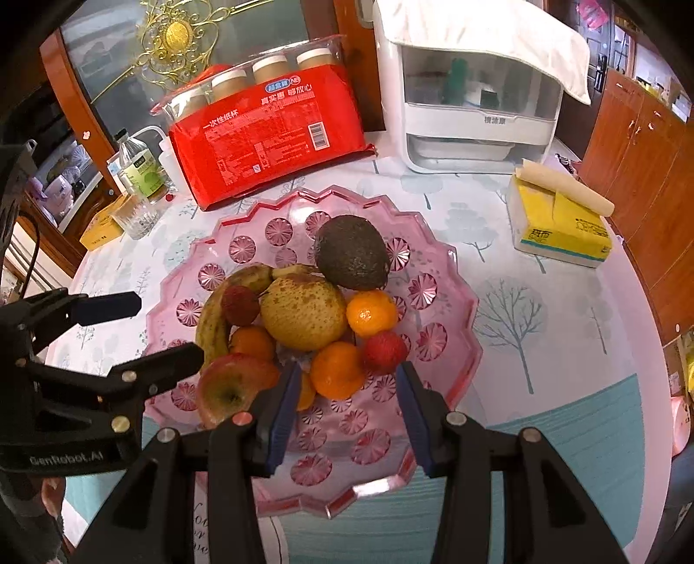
If x increases rightward in the image, is the image x of the speckled pear minus the image x of the yellow tissue pack negative or positive?
=> negative
If the yellow tissue pack were nudged toward the picture's centre line, which way would it travel, left or right?
=> left
If pixels are streamed from the bottom row upward, does the red apple arrive before the yellow tissue pack?
=> yes
With +z pointing forward from the camera, does the red apple have the lesser z coordinate compared with the yellow tissue pack?
=> yes
Turning the photo upside down by spinning it 180 degrees, on which side would the red apple appear, left or right?
=> right
Drawing a vertical line through the dark avocado, how many of the red apple and the dark avocado lie strictly to its right in the picture: none or one?
=> none
